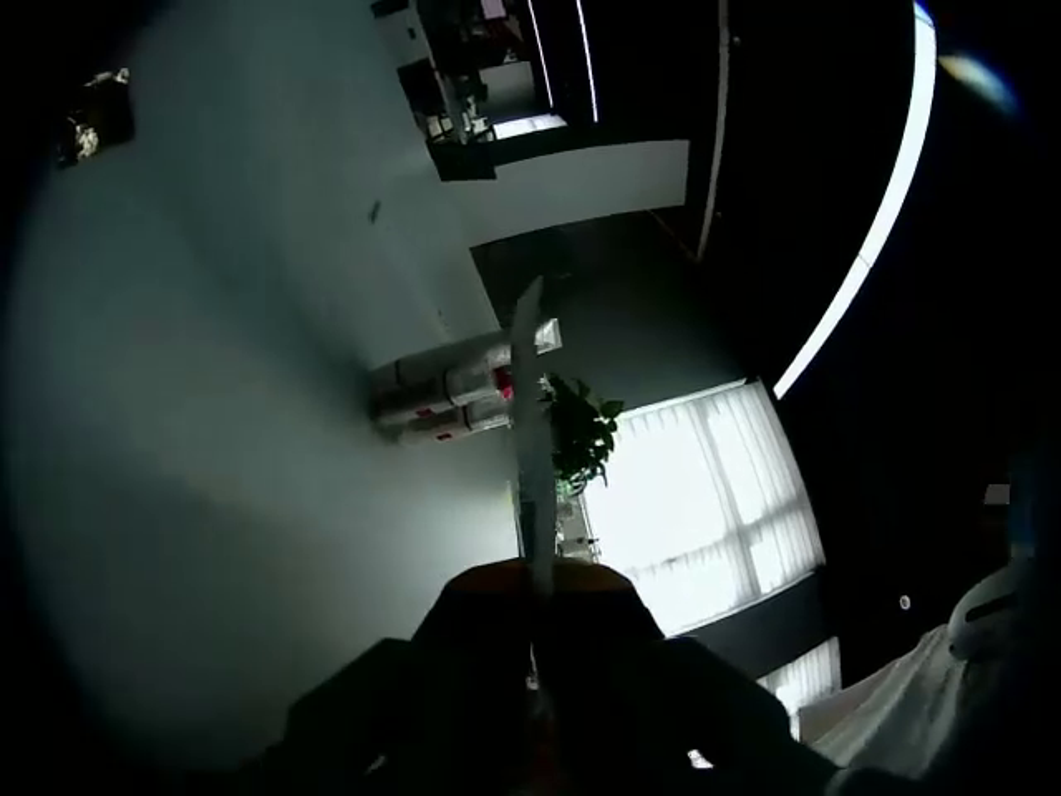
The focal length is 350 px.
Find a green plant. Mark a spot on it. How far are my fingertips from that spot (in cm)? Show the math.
Where the fingertips would meet: pixel (529, 533), depth ≈ 12.4 cm
Green plant: pixel (584, 423), depth ≈ 113.1 cm
Forward = object depth - fingertip depth = 113.1 - 12.4 = 100.7 cm
Right of the fingertips ≈ 16.0 cm
Down from the fingertips ≈ 3.2 cm
Distance = sqrt(forward^2 + right^2 + down^2) = sqrt(100.7^2 + 16.0^2 + 3.2^2) = 102.0 cm
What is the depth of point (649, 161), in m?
2.32
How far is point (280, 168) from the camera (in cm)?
18.4
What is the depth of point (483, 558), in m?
0.49
